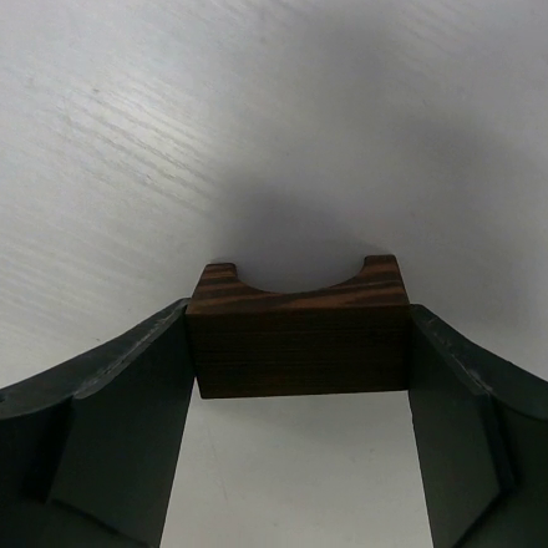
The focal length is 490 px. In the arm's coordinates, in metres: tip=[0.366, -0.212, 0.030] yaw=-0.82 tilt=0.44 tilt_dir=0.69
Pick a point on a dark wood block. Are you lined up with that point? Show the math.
Dark wood block: at (334, 339)
Spot straight below the gripper: (302, 312)
Gap right in the picture: about 0.010 m
Gap up in the picture: about 0.002 m
Picture right, in the arm's axes = (cos(yaw), sin(yaw)) = (cos(-0.82), sin(-0.82)) = (0.682, -0.731)
Picture up, in the arm's axes = (-sin(yaw), cos(yaw)) = (0.731, 0.682)
Move = gap right * picture right + gap up * picture up = 0.010 * (0.682, -0.731) + 0.002 * (0.731, 0.682) = (0.008, -0.006) m
New position = tip + move = (0.366, -0.212) + (0.008, -0.006) = (0.374, -0.218) m
Distance to move = sqrt(0.008^2 + (-0.006)^2) = 0.010 m
Lined up (within 0.02 m)? 0.010 < 0.02, so yes
